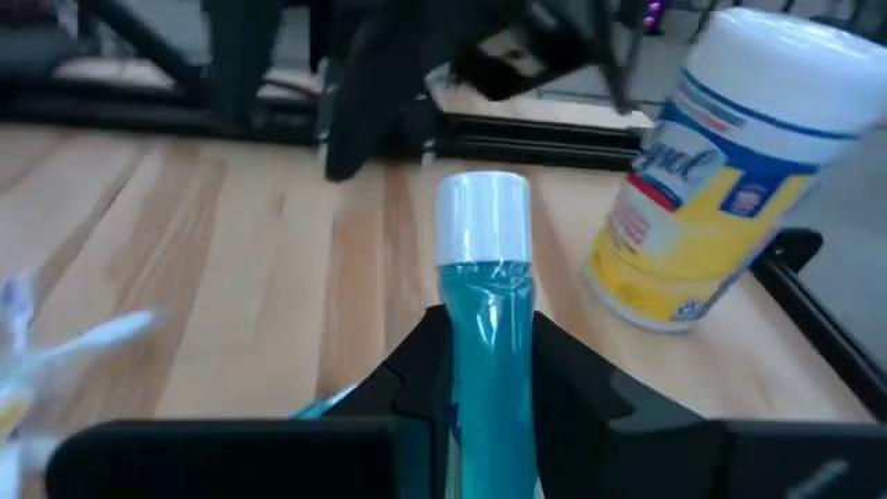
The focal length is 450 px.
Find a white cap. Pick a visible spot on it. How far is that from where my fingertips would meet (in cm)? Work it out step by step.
Where the fingertips would meet: pixel (486, 327), depth ≈ 10.9 cm
White cap: pixel (482, 215), depth ≈ 9.4 cm
Ahead = object depth - fingertip depth = 9.4 - 10.9 = -1.5 cm
Right of the fingertips ≈ -0.2 cm
Down from the fingertips ≈ -2.6 cm
Straight-line distance = √(ahead² + right² + down²) = √((-1.5)² + (-0.2)² + (-2.6)²) = 3.0 cm
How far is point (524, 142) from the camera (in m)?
0.521
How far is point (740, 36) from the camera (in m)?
0.246
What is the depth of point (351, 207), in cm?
41.4
